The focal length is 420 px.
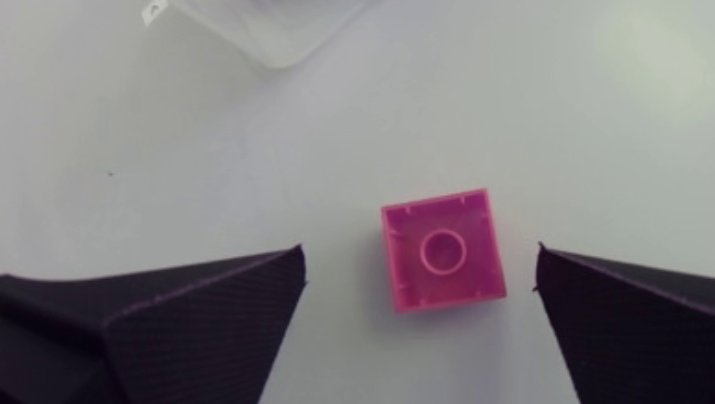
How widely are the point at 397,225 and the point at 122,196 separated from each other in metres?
0.143

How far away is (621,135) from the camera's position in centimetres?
12.3

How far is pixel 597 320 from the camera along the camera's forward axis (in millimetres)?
71

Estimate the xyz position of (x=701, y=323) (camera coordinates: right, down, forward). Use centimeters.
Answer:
(4.6, 1.9, 4.1)

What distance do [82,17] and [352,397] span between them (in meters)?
0.289

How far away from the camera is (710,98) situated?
0.112 m

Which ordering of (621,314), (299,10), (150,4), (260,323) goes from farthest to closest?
(150,4) > (299,10) > (260,323) > (621,314)

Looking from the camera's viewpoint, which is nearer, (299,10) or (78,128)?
(299,10)

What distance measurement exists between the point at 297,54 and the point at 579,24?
115 millimetres

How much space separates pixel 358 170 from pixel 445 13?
0.070 meters

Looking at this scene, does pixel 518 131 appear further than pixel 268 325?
Yes

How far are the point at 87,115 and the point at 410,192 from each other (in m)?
0.194

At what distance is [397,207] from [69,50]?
0.260 m

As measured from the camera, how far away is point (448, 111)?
14.3 centimetres

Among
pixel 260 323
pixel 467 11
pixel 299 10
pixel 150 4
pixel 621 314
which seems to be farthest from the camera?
pixel 150 4

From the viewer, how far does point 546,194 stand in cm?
12.9

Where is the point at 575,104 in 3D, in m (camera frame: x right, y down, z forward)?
(0.076, -0.033, 0.129)

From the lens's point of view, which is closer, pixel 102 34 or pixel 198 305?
pixel 198 305

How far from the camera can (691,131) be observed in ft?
0.374

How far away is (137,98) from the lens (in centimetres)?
19.2

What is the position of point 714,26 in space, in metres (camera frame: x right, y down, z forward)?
(0.145, -0.068, 0.113)

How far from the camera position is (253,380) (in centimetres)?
8.9

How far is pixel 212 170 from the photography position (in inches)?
6.66
